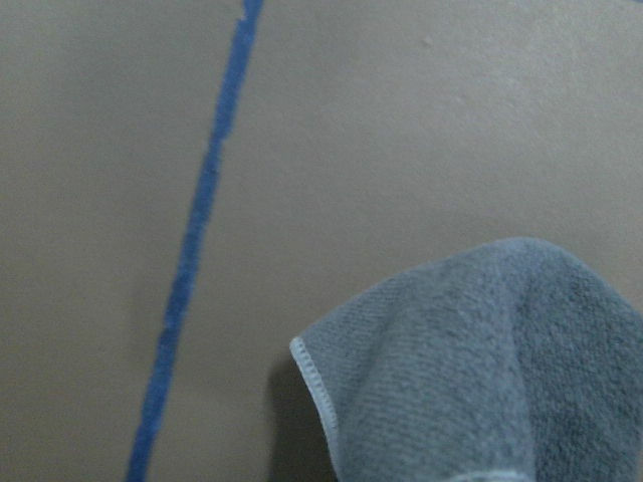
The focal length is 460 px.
1. The spot at pixel x=614, y=208: less than 80mm from camera?
No
2. Compute the depth of the spot at pixel x=390, y=58 in camera coordinates.
Its depth is about 208mm.
3. Please verify whether the lens is less than 110mm from the spot at pixel x=70, y=406.
No
4. how far between the spot at pixel x=390, y=58 and the spot at pixel x=70, y=406
Approximately 209mm.
5. Compute the depth of the spot at pixel x=7, y=406 in camera coordinates.
The depth is 206mm.
6. Let me know the depth of the spot at pixel x=150, y=451.
Estimated at 200mm.
